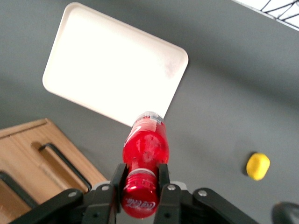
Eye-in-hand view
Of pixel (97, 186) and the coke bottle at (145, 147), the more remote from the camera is the coke bottle at (145, 147).
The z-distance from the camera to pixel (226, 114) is 54.4 cm.
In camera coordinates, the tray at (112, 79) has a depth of 53.3 cm.
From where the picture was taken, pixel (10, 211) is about 27.8 cm away.
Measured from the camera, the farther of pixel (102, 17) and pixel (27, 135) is pixel (102, 17).
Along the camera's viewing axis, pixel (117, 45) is 51.8 cm out.
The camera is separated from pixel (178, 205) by 8.6 cm.
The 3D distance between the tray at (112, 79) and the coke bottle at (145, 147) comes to 41.0 cm.
